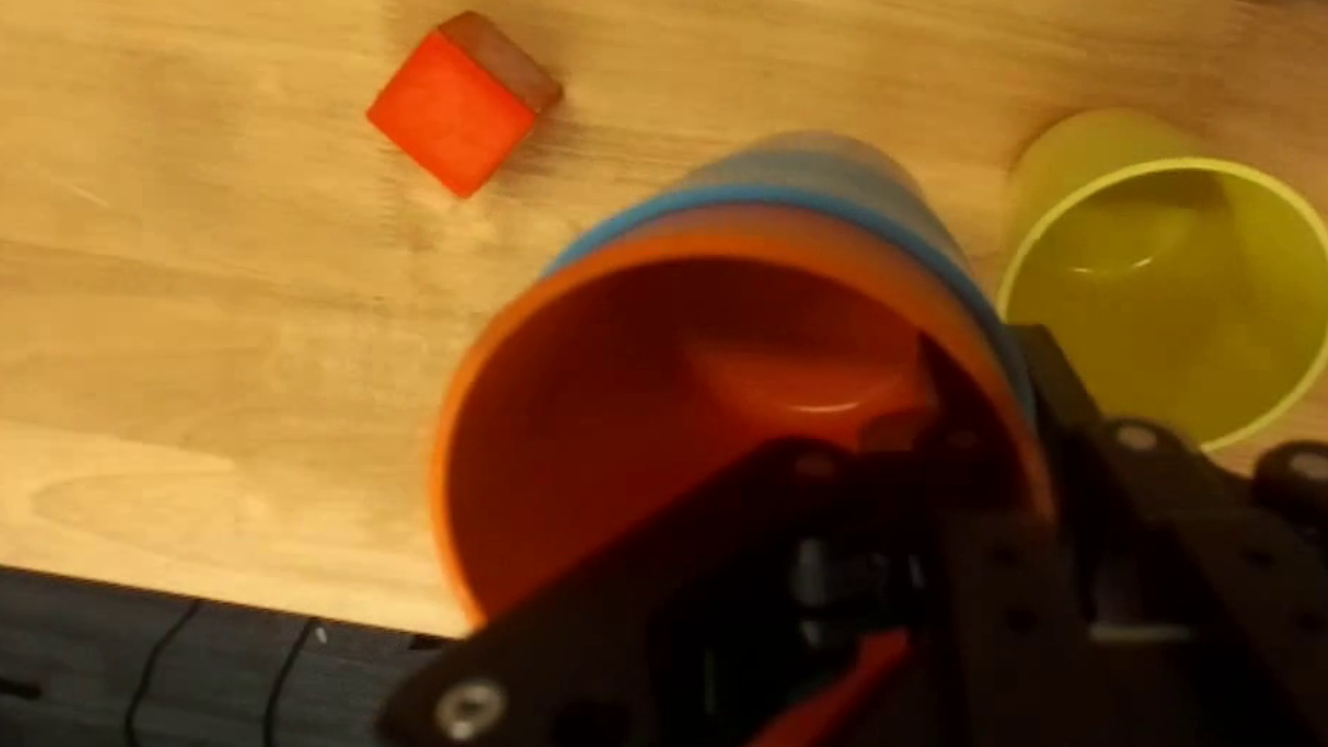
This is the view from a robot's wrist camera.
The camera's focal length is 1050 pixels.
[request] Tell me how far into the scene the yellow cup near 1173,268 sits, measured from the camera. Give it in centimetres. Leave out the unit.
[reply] 31.4
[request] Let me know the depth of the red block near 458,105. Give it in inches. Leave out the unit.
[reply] 11.7
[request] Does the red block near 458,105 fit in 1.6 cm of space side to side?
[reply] no
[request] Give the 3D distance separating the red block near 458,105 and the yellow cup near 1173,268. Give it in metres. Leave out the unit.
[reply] 0.213
